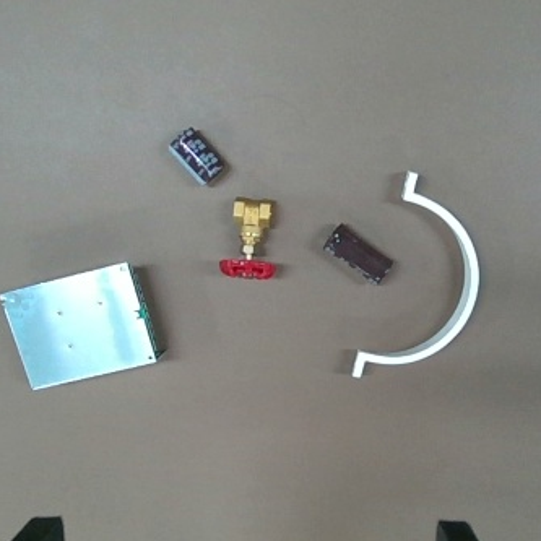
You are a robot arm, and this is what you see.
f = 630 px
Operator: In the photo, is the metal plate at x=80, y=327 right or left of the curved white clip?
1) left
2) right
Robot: 1) left
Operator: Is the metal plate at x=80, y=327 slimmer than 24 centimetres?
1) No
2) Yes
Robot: 2) Yes
